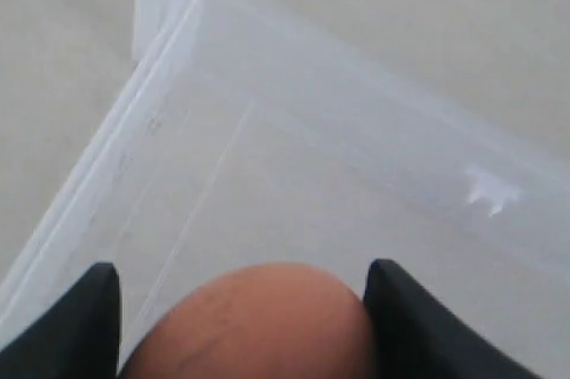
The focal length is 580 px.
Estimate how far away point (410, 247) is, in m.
0.284
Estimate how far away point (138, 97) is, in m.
0.276
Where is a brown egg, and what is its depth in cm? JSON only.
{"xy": [259, 366], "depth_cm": 8.7}
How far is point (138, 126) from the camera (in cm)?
27.1
